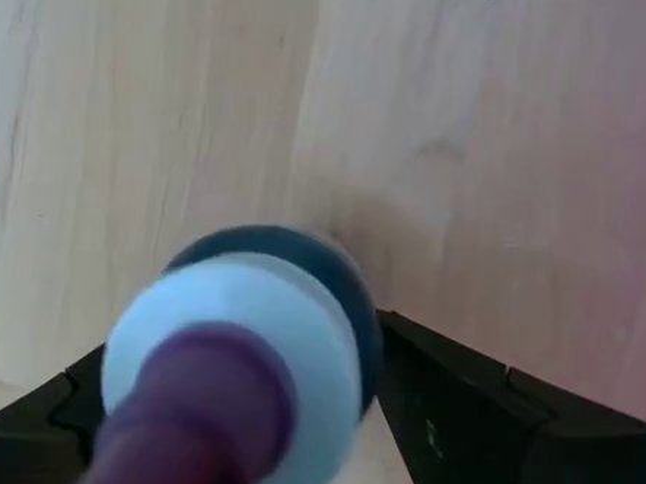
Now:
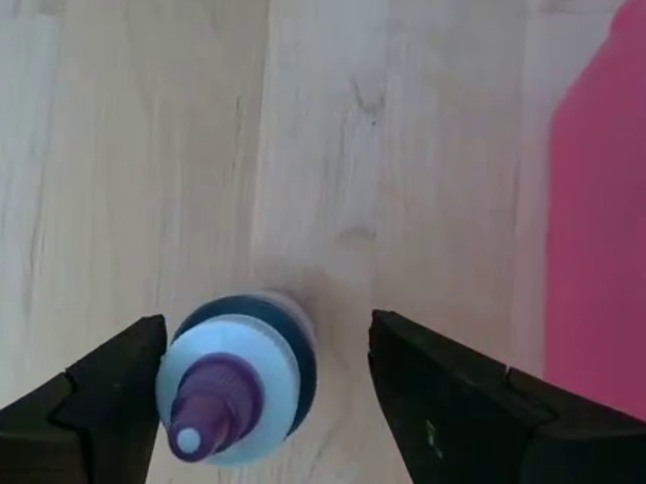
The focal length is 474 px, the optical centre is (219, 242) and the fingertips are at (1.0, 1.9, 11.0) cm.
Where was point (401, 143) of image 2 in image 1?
[526, 22]
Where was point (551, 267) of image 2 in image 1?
out of view
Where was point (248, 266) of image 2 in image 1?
[286, 181]
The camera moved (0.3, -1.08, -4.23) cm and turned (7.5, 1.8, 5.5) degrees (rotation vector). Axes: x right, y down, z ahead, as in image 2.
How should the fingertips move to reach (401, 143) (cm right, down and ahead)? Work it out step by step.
Same point in image 1: (526, 22)
Lens distortion: small
With the camera's turn undone = (526, 22) rotated by (-7.5, -1.8, -5.5) degrees = (472, 71)
Shift in y = 71 − 143 = -72 px
Pixels from centre = 71 − 242 = -171 px
Depth = (focal length × move down − pixels from centre × move ahead) ÷ shift = (474 × (-1.08) − (-171) × (-4.23)) ÷ (-72) = (-511.92 − 723.33) ÷ (-72) = -1235.25 ÷ (-72) = 17.2 cm
Right of the camera = (x − centre x) × depth ÷ focal length = (401 − 219) × 17.2 ÷ 474 = 6.6 cm
Down from the camera = (y − centre y) × depth ÷ focal length = (143 − 242) × 17.2 ÷ 474 = -3.6 cm
From the fingertips = (right, down, depth) − fingertips = (6.6, -3.6, 17.2) − (1.0, 1.9, 11.0) = (5.6, -5.5, 6.2) cm
Between the fingers? no
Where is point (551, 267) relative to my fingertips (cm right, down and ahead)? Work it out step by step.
Same point in image 1: out of view, so can't triangulate
Depth ≈ 15.4 cm
Right of the camera = (x − centre x) × depth ÷ focal length = (551 − 219) × 15.4 ÷ 474 = 10.8 cm
Down from the camera = (y − centre y) × depth ÷ focal length = (267 − 242) × 15.4 ÷ 474 = 0.8 cm
From the fingertips = (right, down, depth) − fingertips = (10.8, 0.8, 15.4) − (1.0, 1.9, 11.0) = (9.8, -1.1, 4.4) cm
Between the fingers? no
